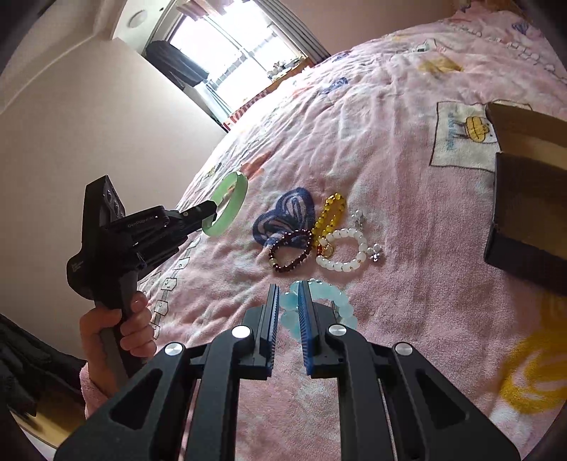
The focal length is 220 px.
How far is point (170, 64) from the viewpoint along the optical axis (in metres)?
1.683

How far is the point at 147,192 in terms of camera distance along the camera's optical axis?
1.527 meters

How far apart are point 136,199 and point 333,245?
5.775 ft

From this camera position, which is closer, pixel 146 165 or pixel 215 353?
pixel 215 353

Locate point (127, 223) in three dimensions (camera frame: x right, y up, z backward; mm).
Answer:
(-141, 9, -157)

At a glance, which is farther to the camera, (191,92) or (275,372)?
(191,92)

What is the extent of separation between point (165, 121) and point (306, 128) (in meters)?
1.808

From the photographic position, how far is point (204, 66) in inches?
84.54

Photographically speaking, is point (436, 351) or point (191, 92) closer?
point (436, 351)

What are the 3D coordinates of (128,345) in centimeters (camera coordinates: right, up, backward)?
(-14.6, -10.4, -14.3)

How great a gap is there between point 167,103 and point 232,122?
2.644ft

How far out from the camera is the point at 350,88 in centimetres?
50.9

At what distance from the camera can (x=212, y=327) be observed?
0.296 meters

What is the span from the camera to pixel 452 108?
0.223 m

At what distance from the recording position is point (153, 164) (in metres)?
1.570

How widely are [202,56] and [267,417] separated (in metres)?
3.409

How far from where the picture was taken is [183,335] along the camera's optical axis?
0.334 metres
